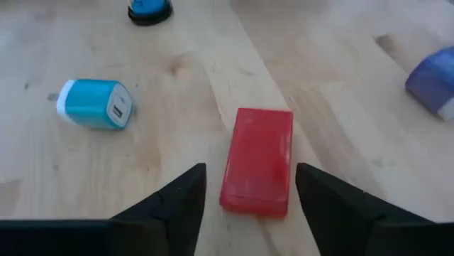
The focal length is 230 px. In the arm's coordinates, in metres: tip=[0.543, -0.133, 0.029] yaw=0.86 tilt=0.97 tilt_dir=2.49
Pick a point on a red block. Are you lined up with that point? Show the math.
Red block: pixel (254, 192)
Going straight down, the gripper lands at: (250, 174)
Error right in the image ≈ 0.001 m
Error up in the image ≈ -0.009 m
Image right, in the arm's axes = (cos(yaw), sin(yaw)) = (cos(0.86), sin(0.86)) = (0.652, 0.758)
Image up, in the arm's axes = (-sin(yaw), cos(yaw)) = (-0.758, 0.652)
Move = error right × image right + error up × image up = 0.001 × (0.652, 0.758) + (-0.009) × (-0.758, 0.652) = (0.007, -0.005) m
Goal = tip + move = (0.543, -0.133) + (0.007, -0.005) = (0.550, -0.138) m
Length of the move = √(0.007² + (-0.005)²) = 0.009 m
Lined up (within 0.02 m)? 0.009 < 0.02, so yes
